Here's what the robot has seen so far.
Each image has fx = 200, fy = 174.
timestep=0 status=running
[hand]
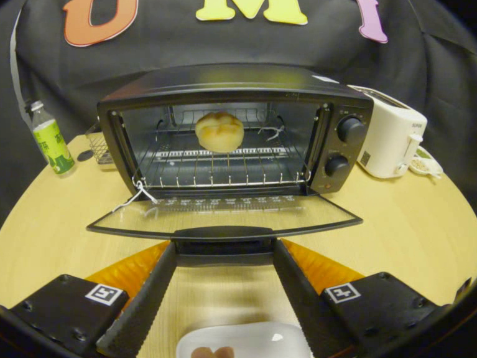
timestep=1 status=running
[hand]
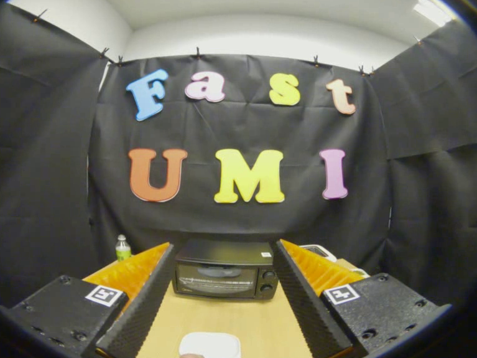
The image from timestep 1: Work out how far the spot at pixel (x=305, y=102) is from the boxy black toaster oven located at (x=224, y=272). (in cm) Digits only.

115.2

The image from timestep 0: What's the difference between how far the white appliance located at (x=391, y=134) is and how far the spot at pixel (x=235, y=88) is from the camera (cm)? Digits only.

10.1

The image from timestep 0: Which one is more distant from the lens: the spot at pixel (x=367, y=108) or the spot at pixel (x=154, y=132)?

spot at pixel (x=154, y=132)

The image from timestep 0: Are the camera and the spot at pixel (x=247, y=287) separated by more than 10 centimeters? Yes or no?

Yes

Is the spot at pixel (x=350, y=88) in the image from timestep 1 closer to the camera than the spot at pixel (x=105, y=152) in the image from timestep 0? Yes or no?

No

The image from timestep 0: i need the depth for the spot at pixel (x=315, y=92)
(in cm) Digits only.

18.8

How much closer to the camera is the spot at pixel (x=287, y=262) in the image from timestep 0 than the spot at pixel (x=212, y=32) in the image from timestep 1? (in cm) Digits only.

125.9

